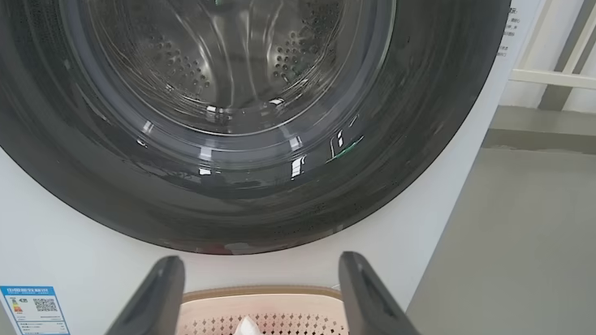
In this image, the depth of the point at <278, 135> is roughly 17.8 in.
In this image, the depth of the point at <431, 295> is roughly 29.8 in.
Measured from the camera, the closer of the point at <412, 53> and the point at <545, 173> is the point at <412, 53>.
The Euclidean distance from the point at <431, 295> to the point at <355, 102> measures 19.5 in.
From where the picture was taken, the point at <463, 70> is about 15.9 in away.
As the crow flies, the point at <412, 53> to the point at <278, 135> is 6.3 in.
Measured in 3D, the distance from the point at <545, 173> to the point at <463, 70> is 47.7 in.
